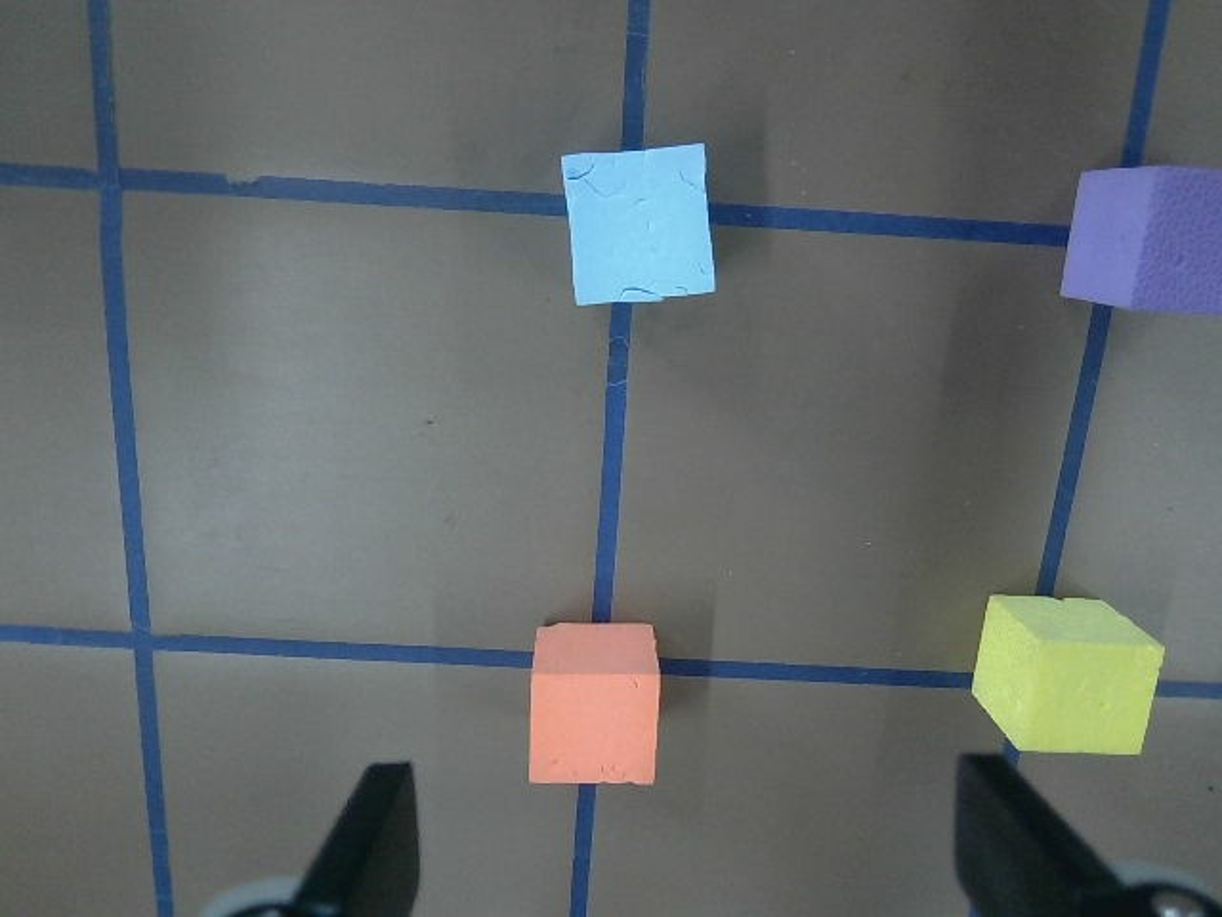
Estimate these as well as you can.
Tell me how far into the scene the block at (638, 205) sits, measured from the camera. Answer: Somewhere near 363 millimetres.
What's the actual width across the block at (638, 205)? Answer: Something like 56 millimetres.
